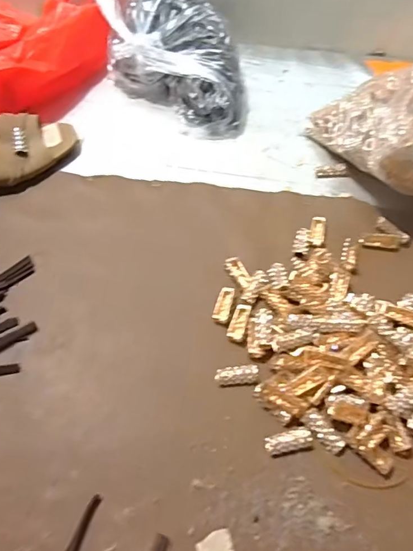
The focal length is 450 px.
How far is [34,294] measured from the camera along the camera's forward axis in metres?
0.435

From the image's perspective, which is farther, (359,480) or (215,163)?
(215,163)

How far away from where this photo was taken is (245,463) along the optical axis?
1.206ft

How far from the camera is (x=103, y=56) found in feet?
2.042

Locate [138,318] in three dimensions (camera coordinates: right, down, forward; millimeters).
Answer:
(-67, 39, 433)

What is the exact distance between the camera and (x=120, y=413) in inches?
15.36

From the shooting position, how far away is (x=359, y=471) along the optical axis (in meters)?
0.370

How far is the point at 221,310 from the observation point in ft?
1.420

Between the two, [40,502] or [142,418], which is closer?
[40,502]

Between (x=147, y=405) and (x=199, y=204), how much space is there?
231 millimetres

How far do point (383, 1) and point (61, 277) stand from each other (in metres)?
0.600

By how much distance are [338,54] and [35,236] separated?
552 mm

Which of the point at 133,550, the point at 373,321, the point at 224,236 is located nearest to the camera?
the point at 133,550

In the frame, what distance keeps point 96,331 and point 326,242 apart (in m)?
0.253

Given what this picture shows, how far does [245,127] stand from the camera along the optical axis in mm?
589

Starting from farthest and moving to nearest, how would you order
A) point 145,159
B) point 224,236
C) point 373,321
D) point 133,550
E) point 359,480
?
1. point 145,159
2. point 224,236
3. point 373,321
4. point 359,480
5. point 133,550

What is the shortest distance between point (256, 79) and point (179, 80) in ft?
0.431

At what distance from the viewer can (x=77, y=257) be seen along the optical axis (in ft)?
1.526

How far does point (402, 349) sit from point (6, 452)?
33.9 centimetres

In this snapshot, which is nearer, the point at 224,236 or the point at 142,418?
the point at 142,418

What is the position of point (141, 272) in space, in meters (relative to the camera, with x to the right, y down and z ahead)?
(-0.068, -0.005, 0.461)

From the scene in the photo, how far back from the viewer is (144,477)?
360mm

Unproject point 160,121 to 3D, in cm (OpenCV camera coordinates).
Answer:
(-6.4, -21.3, 59.2)
